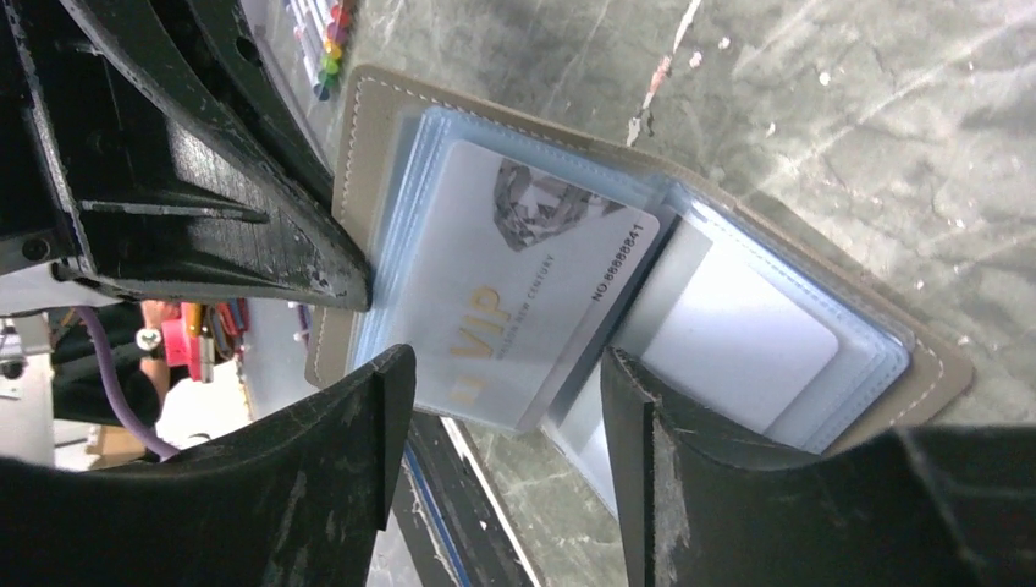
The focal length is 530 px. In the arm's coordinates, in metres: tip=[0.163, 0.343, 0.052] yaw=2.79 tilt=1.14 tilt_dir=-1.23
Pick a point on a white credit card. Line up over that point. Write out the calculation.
White credit card: pixel (530, 247)
Where the gripper would land: (513, 356)
Offset right in the picture ≈ 0.014 m
Offset up in the picture ≈ 0.031 m
Picture right, in the arm's axes = (cos(yaw), sin(yaw)) = (cos(2.79), sin(2.79)) = (-0.939, 0.344)
Picture up, in the arm's axes = (-sin(yaw), cos(yaw)) = (-0.344, -0.939)
Move = offset right × picture right + offset up × picture up = 0.014 × (-0.939, 0.344) + 0.031 × (-0.344, -0.939) = (-0.024, -0.024) m
Goal = tip + move = (0.163, 0.343) + (-0.024, -0.024) = (0.139, 0.319) m
Distance to move = √((-0.024)² + (-0.024)²) = 0.034 m
Already lined up (within 0.02 m)? 0.034 ≥ 0.02, so no
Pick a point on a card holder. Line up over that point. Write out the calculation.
Card holder: pixel (890, 360)
Where the gripper would land: (513, 356)
Offset right in the picture ≈ 0.081 m
Offset up in the picture ≈ 0.009 m
Picture right, in the arm's axes = (cos(yaw), sin(yaw)) = (cos(2.79), sin(2.79)) = (-0.939, 0.344)
Picture up, in the arm's axes = (-sin(yaw), cos(yaw)) = (-0.344, -0.939)
Move = offset right × picture right + offset up × picture up = 0.081 × (-0.939, 0.344) + 0.009 × (-0.344, -0.939) = (-0.079, 0.019) m
Goal = tip + move = (0.163, 0.343) + (-0.079, 0.019) = (0.084, 0.362) m
Distance to move = √((-0.079)² + 0.019²) = 0.081 m
Already lined up (within 0.02 m)? 0.081 ≥ 0.02, so no
